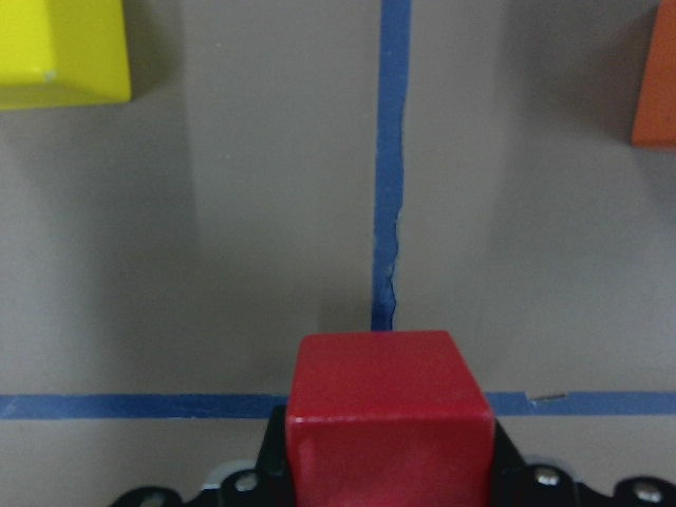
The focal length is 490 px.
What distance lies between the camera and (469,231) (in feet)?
0.570

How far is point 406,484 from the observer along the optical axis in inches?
4.96

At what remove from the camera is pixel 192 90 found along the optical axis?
162 millimetres

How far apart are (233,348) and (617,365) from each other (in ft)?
0.472

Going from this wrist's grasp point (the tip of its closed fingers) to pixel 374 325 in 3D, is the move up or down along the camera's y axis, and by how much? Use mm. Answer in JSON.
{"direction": "up", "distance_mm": 32}

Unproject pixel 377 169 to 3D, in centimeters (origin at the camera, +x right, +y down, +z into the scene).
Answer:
(1.3, -3.0, 16.9)

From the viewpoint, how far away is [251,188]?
169 mm

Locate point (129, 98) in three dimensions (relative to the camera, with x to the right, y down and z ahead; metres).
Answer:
(-0.069, -0.051, 0.159)

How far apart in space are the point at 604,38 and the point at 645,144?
3.8 centimetres

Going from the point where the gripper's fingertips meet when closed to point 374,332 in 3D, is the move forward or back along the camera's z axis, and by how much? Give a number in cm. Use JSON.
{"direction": "forward", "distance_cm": 1.9}

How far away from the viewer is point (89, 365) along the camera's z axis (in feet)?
0.589

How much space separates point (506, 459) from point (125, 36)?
0.166 metres

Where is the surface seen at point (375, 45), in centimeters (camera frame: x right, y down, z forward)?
(1.1, -6.9, 16.1)

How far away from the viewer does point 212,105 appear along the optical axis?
0.535 ft

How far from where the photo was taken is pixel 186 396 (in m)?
0.183

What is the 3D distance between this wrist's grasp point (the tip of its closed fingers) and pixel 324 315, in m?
0.044

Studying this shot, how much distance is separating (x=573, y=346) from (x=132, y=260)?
0.164 metres

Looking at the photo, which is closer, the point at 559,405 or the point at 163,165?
the point at 163,165

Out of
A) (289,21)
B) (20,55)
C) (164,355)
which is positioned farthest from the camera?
(164,355)

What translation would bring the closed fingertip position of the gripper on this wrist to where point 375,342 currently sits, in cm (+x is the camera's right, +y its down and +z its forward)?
(-0.1, -2.9, 0.0)

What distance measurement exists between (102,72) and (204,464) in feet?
0.465

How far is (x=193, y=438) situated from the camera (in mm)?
186

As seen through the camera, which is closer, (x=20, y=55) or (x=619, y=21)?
(x=20, y=55)

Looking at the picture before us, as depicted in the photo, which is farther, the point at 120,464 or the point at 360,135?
the point at 120,464

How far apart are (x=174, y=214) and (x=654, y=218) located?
169mm

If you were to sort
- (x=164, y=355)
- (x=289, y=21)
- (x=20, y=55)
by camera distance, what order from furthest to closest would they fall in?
(x=164, y=355)
(x=289, y=21)
(x=20, y=55)

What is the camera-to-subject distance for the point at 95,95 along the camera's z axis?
14.1cm
